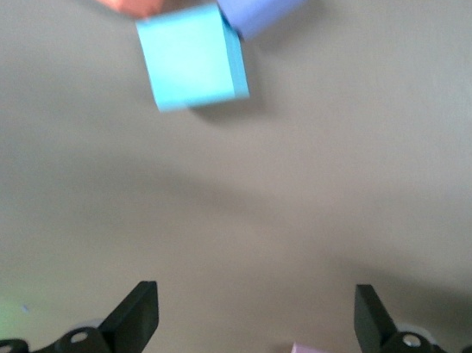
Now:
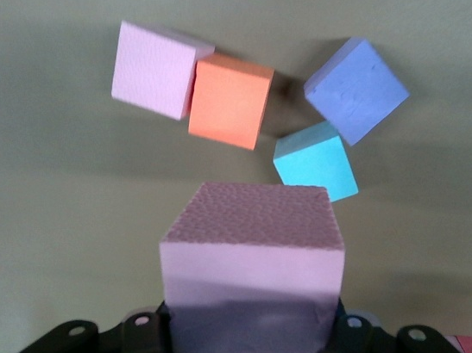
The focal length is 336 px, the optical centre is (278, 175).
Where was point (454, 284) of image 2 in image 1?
[356, 280]
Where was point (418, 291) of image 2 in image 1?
[312, 282]
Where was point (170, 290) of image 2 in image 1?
moved
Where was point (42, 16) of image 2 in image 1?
out of view
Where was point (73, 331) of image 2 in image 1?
on the gripper
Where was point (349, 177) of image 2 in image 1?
[225, 66]
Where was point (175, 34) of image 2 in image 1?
out of view
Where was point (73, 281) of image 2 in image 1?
out of view
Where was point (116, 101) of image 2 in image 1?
out of view
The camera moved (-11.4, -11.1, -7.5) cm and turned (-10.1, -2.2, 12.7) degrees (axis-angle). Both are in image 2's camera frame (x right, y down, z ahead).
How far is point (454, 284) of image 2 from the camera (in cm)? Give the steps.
Match in image 1: (356, 280)
Lens distortion: small
With the camera's turn undone = (356, 280) rotated by (10.1, 2.2, -12.7) degrees = (381, 199)
Parallax in y = 199 - 284 = -85 px
Pixels from centre = 199 - 175 = 24 px
Depth = (focal length · move down - pixels from centre · move ahead) / parallax = (336 · (-11.1) - 24 · (-7.5)) / (-85) = (-3729.6 - (-180)) / (-85) = -3549.6 / (-85) = 41.8 cm
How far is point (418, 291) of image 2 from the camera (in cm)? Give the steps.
Match in image 1: (312, 282)
Lens distortion: small
With the camera's turn undone = (312, 282) rotated by (10.1, 2.2, -12.7) degrees = (339, 209)
Parallax in y = 209 - 291 = -82 px
Pixels from centre = 209 - 175 = 34 px
Depth = (focal length · move down - pixels from centre · move ahead) / parallax = (336 · (-11.1) - 34 · (-7.5)) / (-82) = (-3729.6 - (-255)) / (-82) = -3474.6 / (-82) = 42.4 cm
